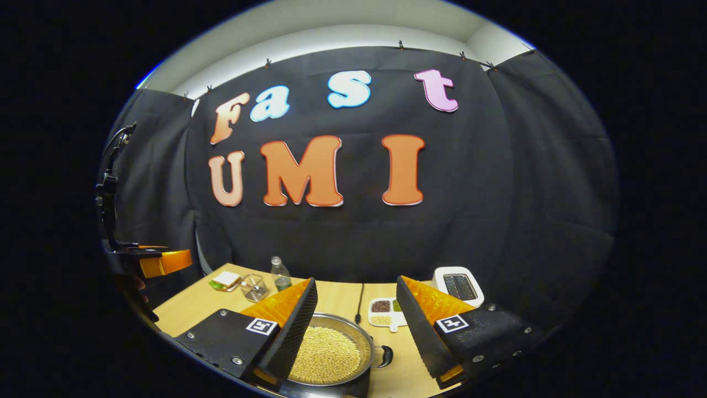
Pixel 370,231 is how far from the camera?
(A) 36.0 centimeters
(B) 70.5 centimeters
B
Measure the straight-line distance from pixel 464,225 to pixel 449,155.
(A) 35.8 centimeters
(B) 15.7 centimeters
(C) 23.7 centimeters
A
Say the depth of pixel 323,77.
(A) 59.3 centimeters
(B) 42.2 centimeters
A
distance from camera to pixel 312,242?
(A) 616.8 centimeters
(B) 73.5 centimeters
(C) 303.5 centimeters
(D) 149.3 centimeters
B
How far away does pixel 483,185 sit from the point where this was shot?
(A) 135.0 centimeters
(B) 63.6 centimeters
B
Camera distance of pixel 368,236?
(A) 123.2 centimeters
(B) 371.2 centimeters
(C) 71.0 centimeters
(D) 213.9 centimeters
C
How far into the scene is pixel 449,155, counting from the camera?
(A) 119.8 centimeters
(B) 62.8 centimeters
B
